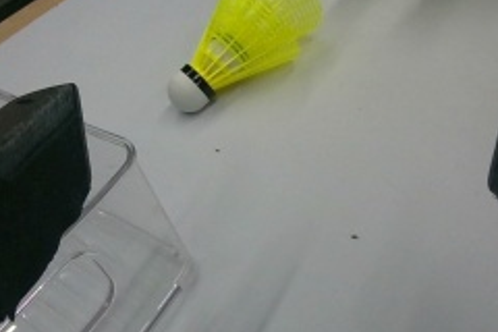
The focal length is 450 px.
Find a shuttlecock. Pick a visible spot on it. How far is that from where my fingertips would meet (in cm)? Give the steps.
Where the fingertips would meet: at (297, 132), depth ≈ 11.2 cm
Shuttlecock: at (268, 11), depth ≈ 28.2 cm
Ahead = object depth - fingertip depth = 28.2 - 11.2 = 17.0 cm
Right of the fingertips ≈ -0.3 cm
Down from the fingertips ≈ -7.3 cm
Straight-line distance = sqrt(ahead^2 + right^2 + down^2) = sqrt(17.0^2 + (-0.3)^2 + (-7.3)^2) = 18.5 cm
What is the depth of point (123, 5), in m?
0.432
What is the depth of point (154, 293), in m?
0.189
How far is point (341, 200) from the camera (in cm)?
21.6
